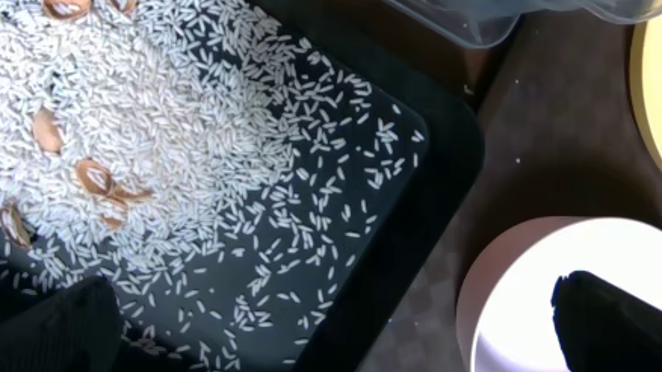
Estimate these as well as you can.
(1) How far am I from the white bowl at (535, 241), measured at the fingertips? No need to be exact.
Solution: 156 millimetres.
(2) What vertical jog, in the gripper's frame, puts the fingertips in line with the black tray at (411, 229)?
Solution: Down: 75 millimetres.
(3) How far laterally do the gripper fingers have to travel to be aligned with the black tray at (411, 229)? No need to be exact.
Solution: Right: 38 millimetres.
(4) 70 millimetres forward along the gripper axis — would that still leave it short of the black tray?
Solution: Yes.
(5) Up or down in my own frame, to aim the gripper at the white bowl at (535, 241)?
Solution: Down.
